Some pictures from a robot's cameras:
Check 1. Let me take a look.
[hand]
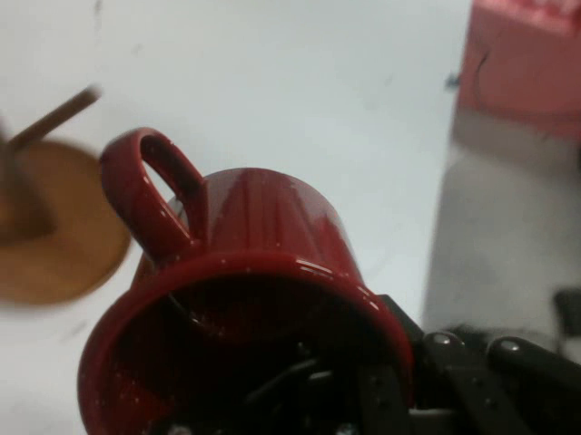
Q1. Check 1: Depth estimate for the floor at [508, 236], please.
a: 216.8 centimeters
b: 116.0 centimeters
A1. b

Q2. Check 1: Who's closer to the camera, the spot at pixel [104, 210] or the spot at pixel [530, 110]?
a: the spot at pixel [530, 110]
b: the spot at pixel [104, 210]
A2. b

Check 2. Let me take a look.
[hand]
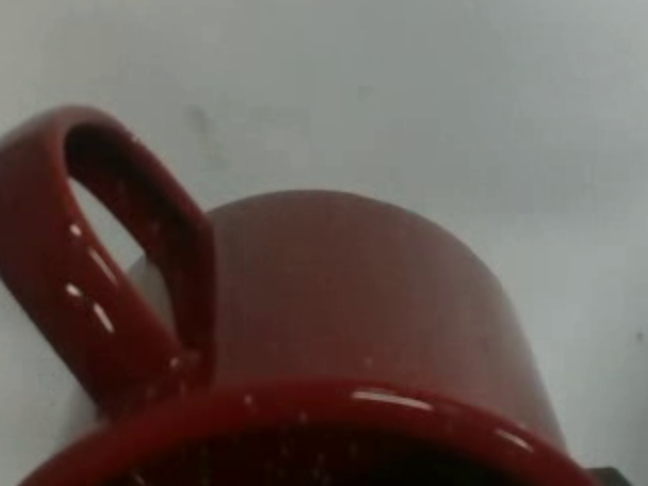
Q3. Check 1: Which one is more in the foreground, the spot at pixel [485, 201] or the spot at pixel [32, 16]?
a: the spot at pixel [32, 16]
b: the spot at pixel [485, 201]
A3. a

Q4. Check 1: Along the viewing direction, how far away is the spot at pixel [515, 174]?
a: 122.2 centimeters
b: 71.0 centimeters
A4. a

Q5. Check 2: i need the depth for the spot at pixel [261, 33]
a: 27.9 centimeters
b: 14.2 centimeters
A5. a

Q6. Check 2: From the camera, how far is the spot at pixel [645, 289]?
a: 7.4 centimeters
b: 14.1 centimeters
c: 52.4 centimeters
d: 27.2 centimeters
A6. d

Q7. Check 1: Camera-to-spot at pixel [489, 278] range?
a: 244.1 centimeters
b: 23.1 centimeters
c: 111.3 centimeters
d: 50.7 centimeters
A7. c

